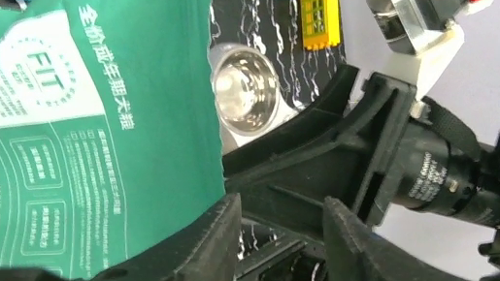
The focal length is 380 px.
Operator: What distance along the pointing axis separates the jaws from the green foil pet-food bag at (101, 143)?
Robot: 0.054 metres.
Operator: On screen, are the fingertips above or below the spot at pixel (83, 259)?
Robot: Above.
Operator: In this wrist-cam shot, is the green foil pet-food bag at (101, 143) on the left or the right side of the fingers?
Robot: Left.
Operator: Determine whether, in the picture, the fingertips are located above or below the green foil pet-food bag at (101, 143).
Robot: Below.
